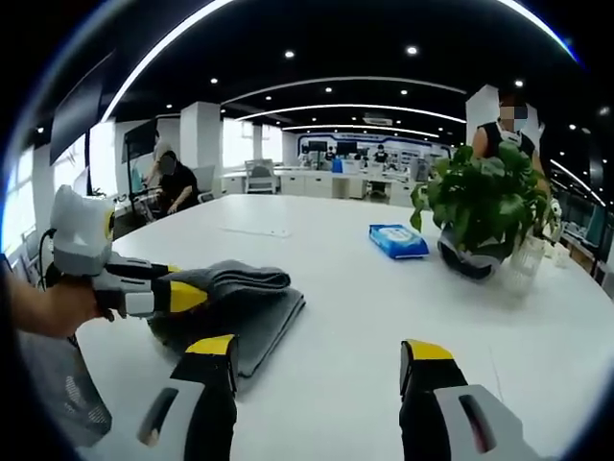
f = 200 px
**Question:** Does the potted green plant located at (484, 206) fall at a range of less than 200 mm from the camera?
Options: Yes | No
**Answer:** No

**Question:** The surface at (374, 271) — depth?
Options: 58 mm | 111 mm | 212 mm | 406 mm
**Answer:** 406 mm

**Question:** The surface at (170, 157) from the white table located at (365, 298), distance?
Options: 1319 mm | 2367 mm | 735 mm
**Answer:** 2367 mm

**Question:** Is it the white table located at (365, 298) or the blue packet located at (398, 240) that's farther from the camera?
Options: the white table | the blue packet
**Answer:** the blue packet

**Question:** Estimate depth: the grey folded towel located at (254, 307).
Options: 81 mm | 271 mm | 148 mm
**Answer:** 271 mm

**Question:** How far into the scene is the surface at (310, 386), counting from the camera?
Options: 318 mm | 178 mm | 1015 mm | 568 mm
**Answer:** 178 mm

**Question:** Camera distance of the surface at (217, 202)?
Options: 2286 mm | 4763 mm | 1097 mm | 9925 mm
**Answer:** 1097 mm

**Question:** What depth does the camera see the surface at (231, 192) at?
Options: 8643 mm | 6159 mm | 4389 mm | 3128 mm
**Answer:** 3128 mm

